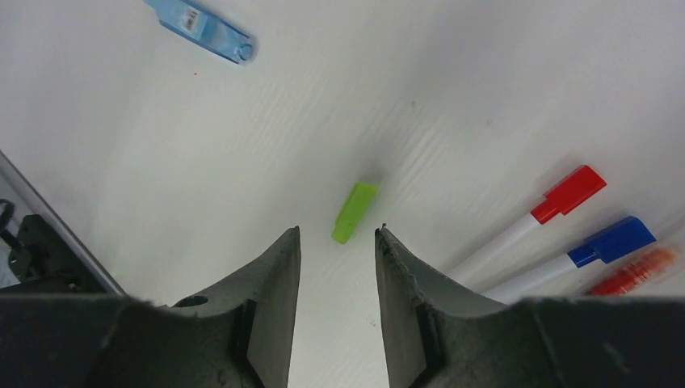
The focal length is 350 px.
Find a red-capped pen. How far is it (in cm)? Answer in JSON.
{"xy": [533, 219], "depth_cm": 17.7}
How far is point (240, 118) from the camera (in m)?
0.25
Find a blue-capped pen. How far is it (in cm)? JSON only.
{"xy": [581, 250], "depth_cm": 16.9}
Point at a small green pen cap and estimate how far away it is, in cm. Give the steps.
Pixel: (355, 212)
Opposite edges: (336, 241), (368, 183)
Size in the image = √((368 - 336)² + (241 - 183)²) = 66 px
Actual size ≈ 4.1 cm
Depth = focal length × actual size / size in the image = 350 × 4.1 / 66 = 21.7 cm
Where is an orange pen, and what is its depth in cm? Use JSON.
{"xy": [634, 271], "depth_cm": 16.4}
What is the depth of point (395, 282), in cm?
9.1
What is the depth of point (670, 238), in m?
0.16
